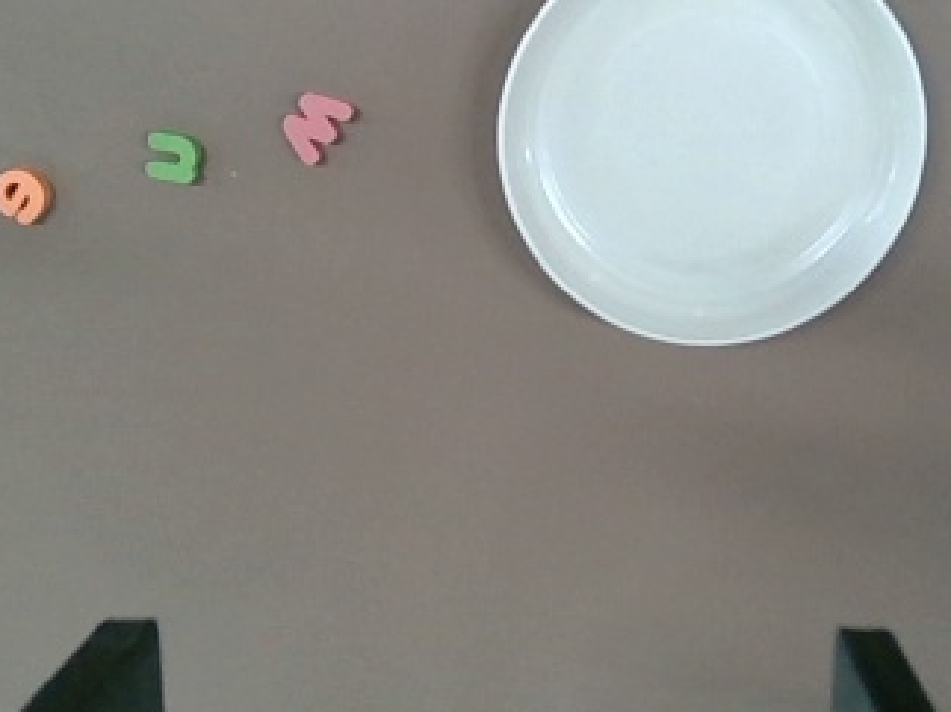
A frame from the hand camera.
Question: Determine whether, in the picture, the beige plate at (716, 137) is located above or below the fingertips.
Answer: Above.

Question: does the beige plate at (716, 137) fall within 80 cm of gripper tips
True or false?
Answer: True.

